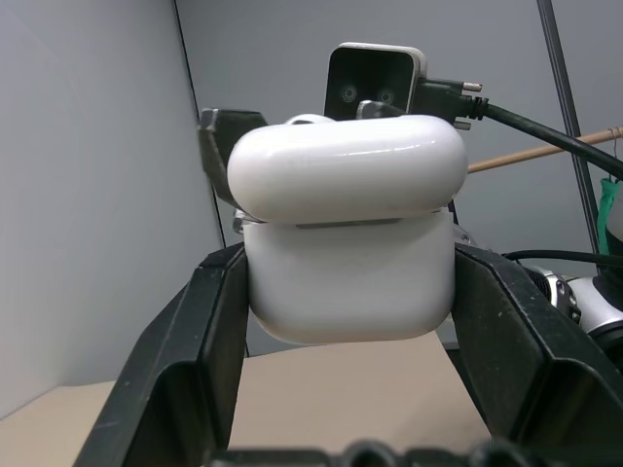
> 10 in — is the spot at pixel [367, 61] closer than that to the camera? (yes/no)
Yes
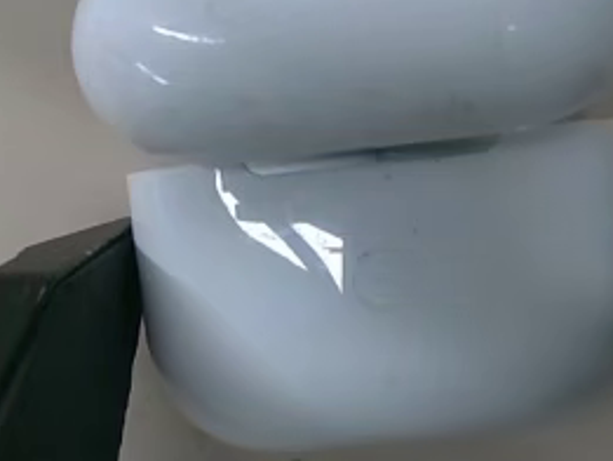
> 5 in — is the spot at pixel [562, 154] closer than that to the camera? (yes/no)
Yes
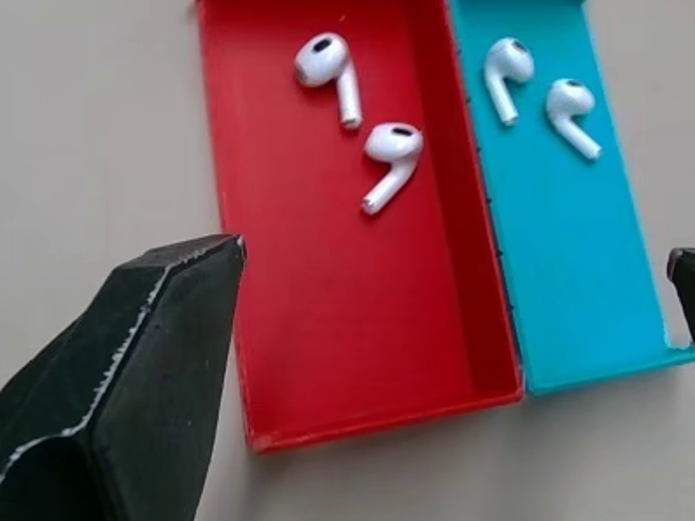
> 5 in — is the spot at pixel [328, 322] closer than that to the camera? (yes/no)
No
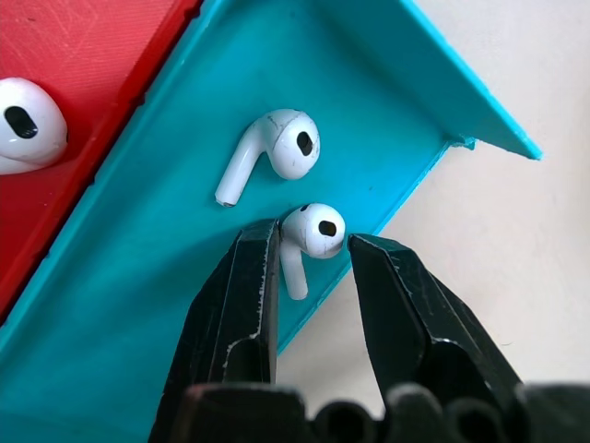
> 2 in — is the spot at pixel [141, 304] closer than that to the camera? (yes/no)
No
